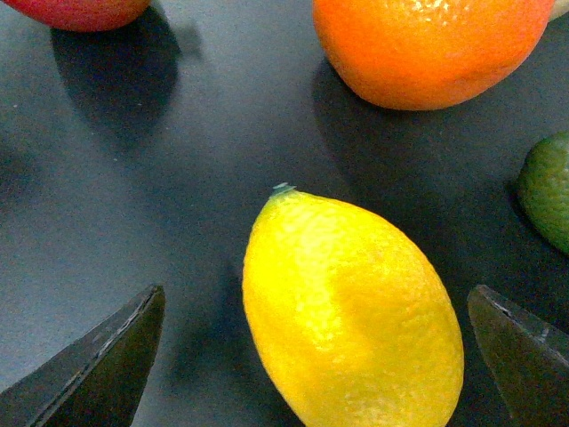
Comparing the lemon at (x=350, y=311) with the orange at (x=427, y=44), the fingertips are nearer to the lemon.
